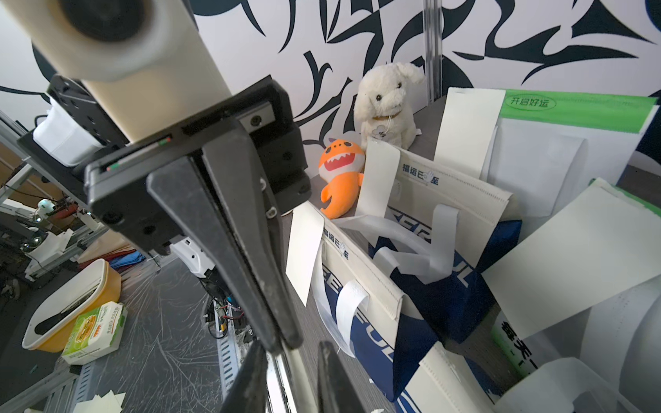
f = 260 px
**Question:** Looking at this photo, is the spot at pixel <239, 399> farther from the camera than the spot at pixel <143, 347>?
**Answer:** Nope

**Question:** I'm wondering how far the spot at pixel <119, 288> is from the spot at pixel <96, 89>.
**Answer:** 88.2 centimeters

**Question:** What's the as-the-crow-flies distance from the spot at pixel <239, 399> to the spot at pixel <203, 294>?
**Answer:** 66.5 centimeters

**Question:** I'd like the distance from the camera to the spot at pixel <96, 89>.
**Answer:** 8.6 centimeters

**Question:** Of the spot at pixel <433, 214> and the spot at pixel <190, 286>, which lies nearer to the camera?
**Answer:** The spot at pixel <433, 214>

